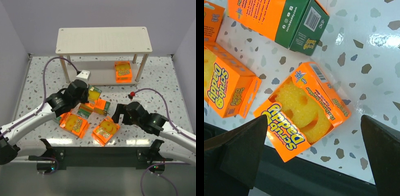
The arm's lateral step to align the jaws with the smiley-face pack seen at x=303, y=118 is 0.6in to the left.
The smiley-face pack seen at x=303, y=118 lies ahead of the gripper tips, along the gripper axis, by 2.1in.
